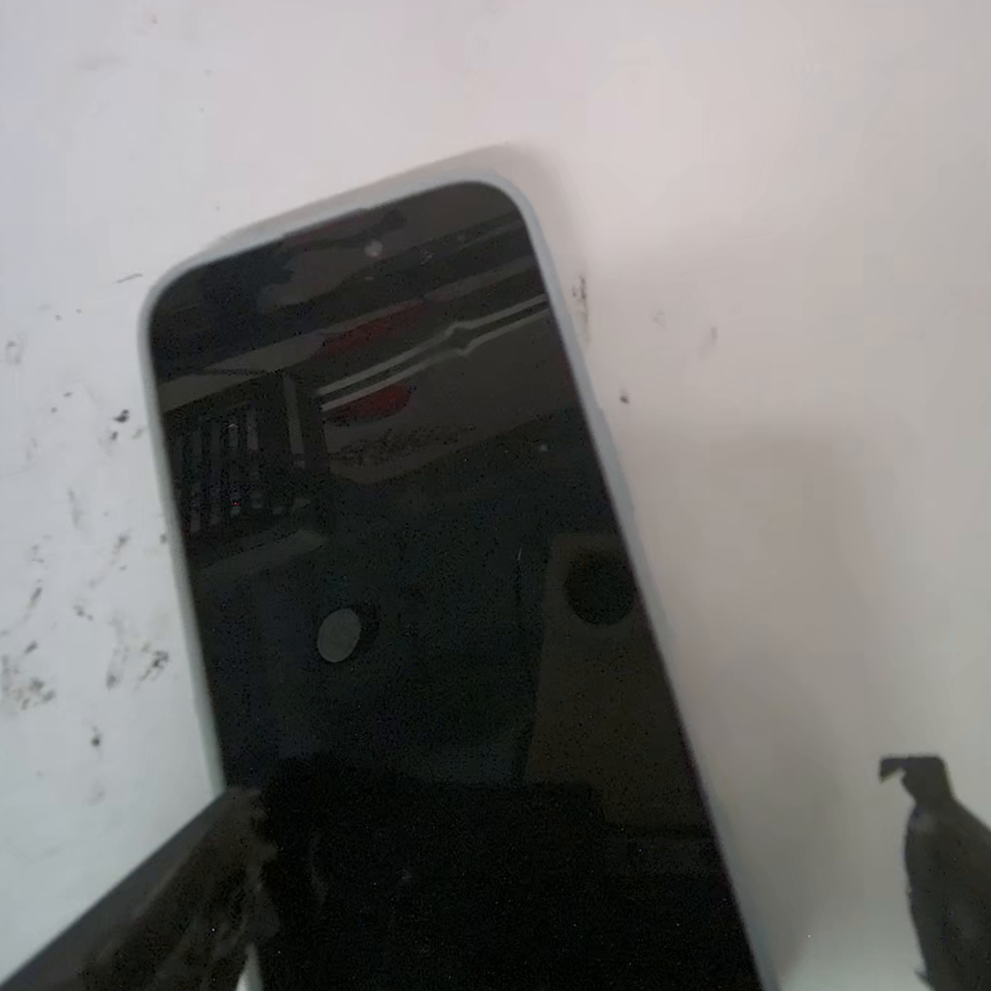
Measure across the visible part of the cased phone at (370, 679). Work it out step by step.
Actual size ≈ 7.1 cm
Edge pixels: (212, 727), (642, 598)
Apparent size = √((642 − 212)² + (727 − 598)²) = 449 px
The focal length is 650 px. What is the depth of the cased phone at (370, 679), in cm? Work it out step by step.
Distance from the camera = focal length × actual size / apparent size = 650 × 7.1 / 449 = 10.3 cm
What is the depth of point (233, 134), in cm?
13.4
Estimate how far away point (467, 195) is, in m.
0.119
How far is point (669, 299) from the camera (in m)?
0.127
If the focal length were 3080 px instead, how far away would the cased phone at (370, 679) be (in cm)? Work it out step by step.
Distance from the camera = focal length × actual size / apparent size = 3080 × 7.1 / 449 = 48.7 cm
